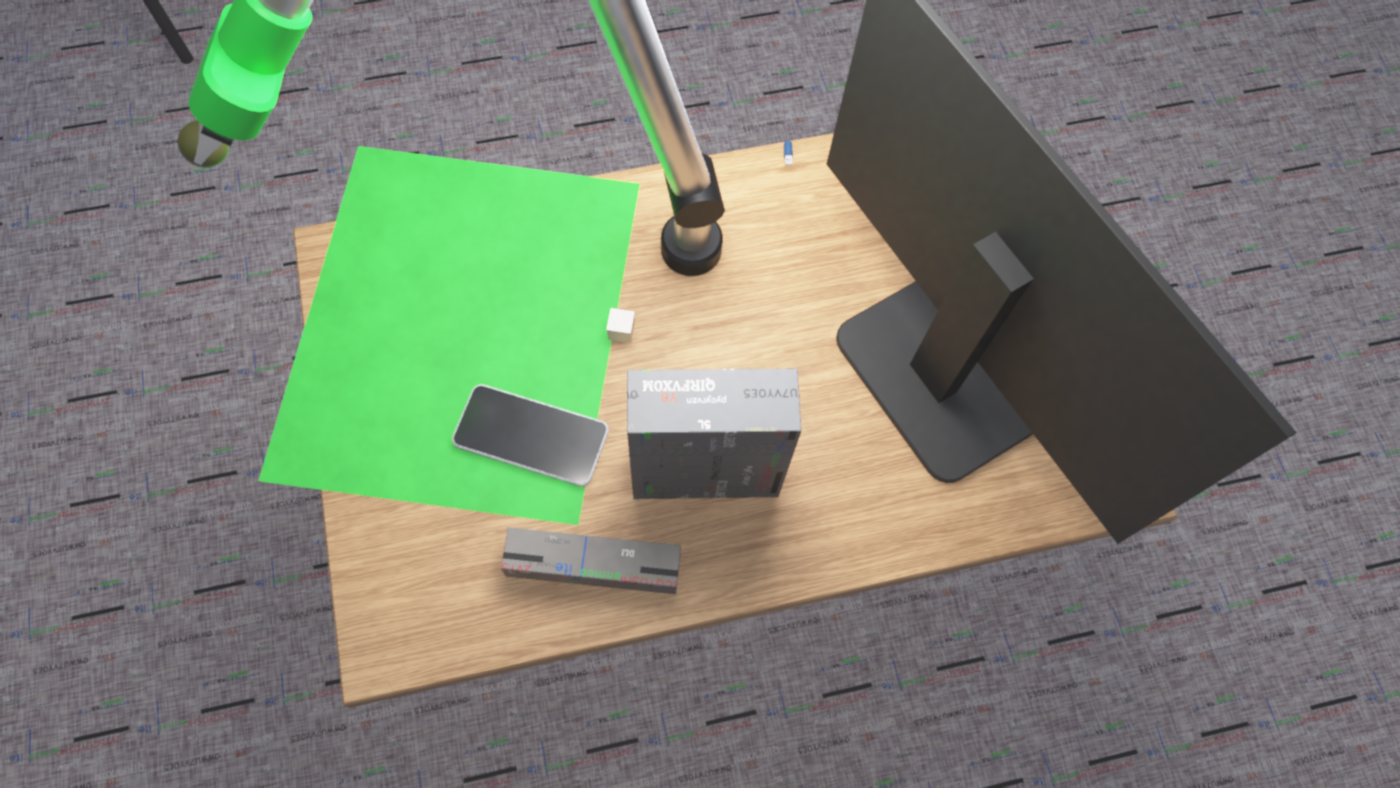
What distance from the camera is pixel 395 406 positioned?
1.19m

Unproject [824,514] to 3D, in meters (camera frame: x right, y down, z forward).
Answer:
(0.133, 0.129, 1.158)

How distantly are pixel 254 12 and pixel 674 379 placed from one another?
0.45m

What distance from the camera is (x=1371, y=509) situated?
2.13m

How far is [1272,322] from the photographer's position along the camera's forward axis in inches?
89.49

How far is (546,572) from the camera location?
42.80 inches

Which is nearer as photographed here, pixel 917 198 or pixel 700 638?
pixel 917 198

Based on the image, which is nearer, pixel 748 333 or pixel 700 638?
pixel 748 333

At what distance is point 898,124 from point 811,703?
1.23 metres

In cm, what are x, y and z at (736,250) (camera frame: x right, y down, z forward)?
(4.3, -16.8, 127.3)

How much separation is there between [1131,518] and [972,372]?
264 mm

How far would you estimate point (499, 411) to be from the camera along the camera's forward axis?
3.872 feet

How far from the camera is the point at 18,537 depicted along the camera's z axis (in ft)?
6.64

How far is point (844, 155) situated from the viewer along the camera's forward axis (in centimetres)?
116.0

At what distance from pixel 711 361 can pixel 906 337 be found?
0.730ft

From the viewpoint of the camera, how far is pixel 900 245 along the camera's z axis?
1.15m

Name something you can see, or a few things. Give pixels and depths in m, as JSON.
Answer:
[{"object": "block", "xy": [620, 325], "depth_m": 1.203}, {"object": "phone", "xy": [531, 435], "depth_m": 1.171}]
